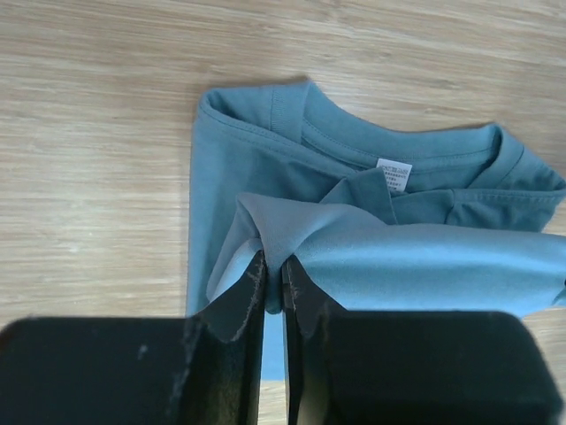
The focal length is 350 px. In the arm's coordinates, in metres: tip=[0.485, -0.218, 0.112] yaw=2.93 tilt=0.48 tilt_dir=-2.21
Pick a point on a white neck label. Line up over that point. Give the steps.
White neck label: at (398, 172)
Spot straight below the gripper: (250, 189)
Gap right in the picture ~ 0.104 m
Gap up in the picture ~ 0.004 m
Picture right, in the arm's axes = (cos(yaw), sin(yaw)) = (cos(2.93), sin(2.93)) = (-0.978, 0.210)
Picture up, in the arm's axes = (-sin(yaw), cos(yaw)) = (-0.210, -0.978)
Move = gap right * picture right + gap up * picture up = 0.104 * (-0.978, 0.210) + 0.004 * (-0.210, -0.978) = (-0.103, 0.018) m
New position = tip + move = (0.485, -0.218) + (-0.103, 0.018) = (0.382, -0.200) m
Distance to move = sqrt((-0.103)**2 + 0.018**2) = 0.105 m
Lined up already (within 0.02 m)? 0.105 >= 0.02, so no
